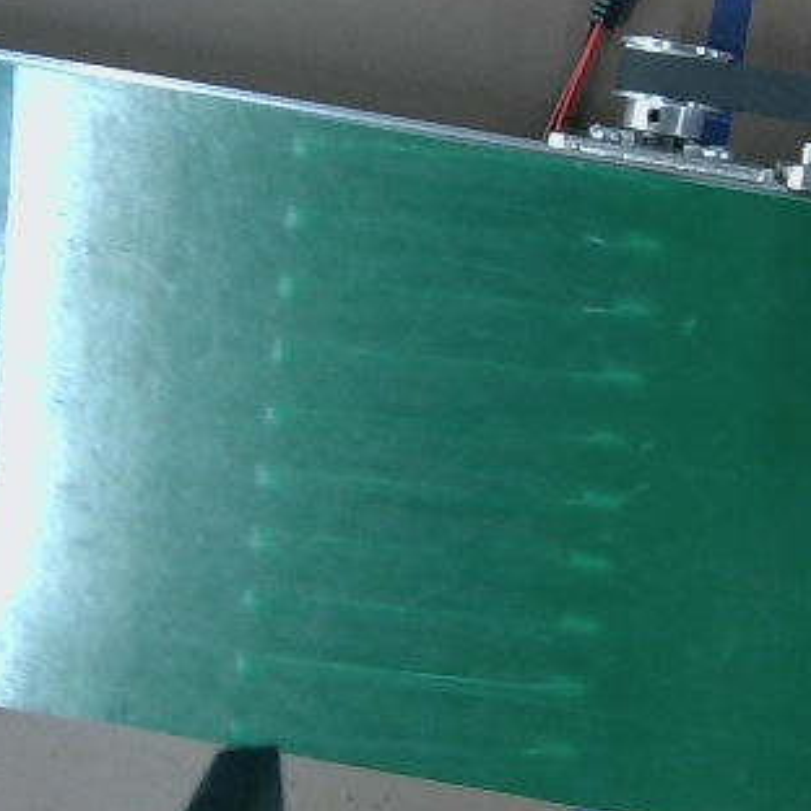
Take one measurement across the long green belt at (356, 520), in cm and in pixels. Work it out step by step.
True span ≈ 14.5 cm
Edges: (315, 754), (426, 127)
Span in pixels = √((426 − 315)² + (754 − 127)²) = 637 px
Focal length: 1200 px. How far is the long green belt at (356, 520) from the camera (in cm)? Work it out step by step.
Depth = focal length × true span ÷ span in pixels = 1200 × 14.5 ÷ 637 = 27.3 cm
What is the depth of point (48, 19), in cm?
32.3
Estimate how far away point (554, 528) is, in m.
0.27
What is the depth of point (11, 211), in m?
0.26
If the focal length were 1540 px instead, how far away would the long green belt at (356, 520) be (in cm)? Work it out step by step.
Depth = focal length × true span ÷ span in pixels = 1540 × 14.5 ÷ 637 = 35.1 cm
